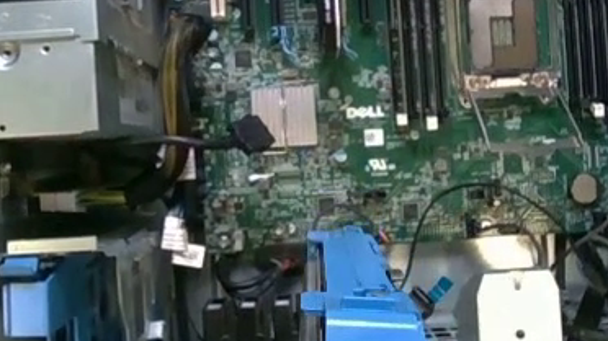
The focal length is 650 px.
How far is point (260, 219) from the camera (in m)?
0.454
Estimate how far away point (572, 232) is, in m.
0.457
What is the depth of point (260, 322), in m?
0.379
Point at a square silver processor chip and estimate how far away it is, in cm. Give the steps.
Position in the image: (288, 108)
Opposite edges: (285, 85), (285, 147)
Apparent span = 147 − 85 = 62 px
Physical span ≈ 4.3 cm
Depth = focal length × physical span / apparent span = 650 × 4.3 / 62 = 45.1 cm
